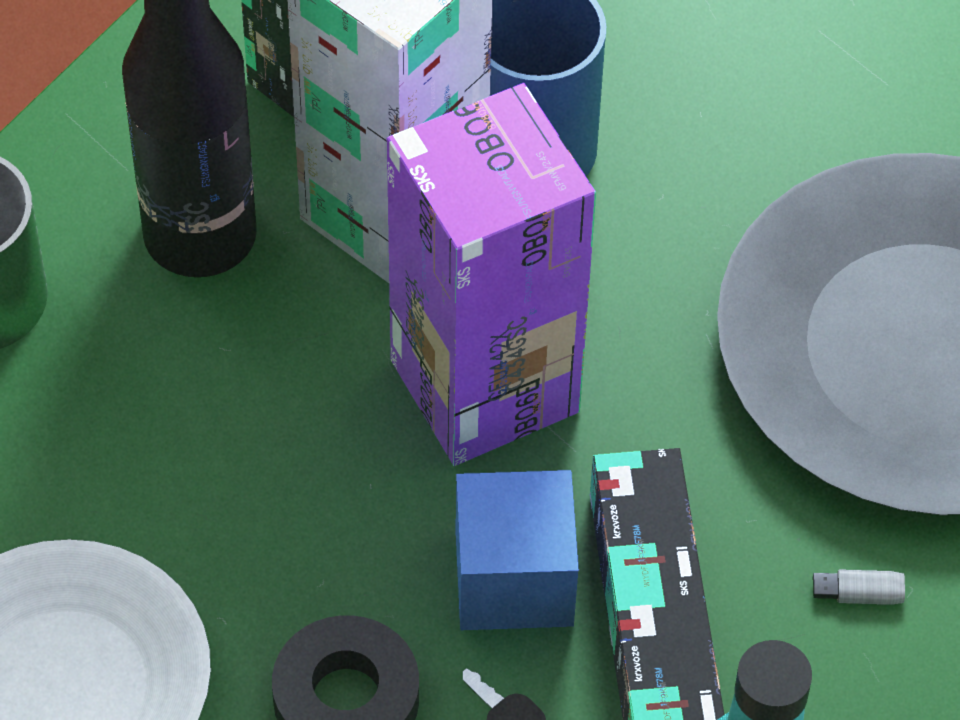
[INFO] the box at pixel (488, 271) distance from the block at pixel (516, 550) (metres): 0.14
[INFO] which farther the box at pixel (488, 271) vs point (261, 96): point (261, 96)
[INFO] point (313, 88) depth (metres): 1.58
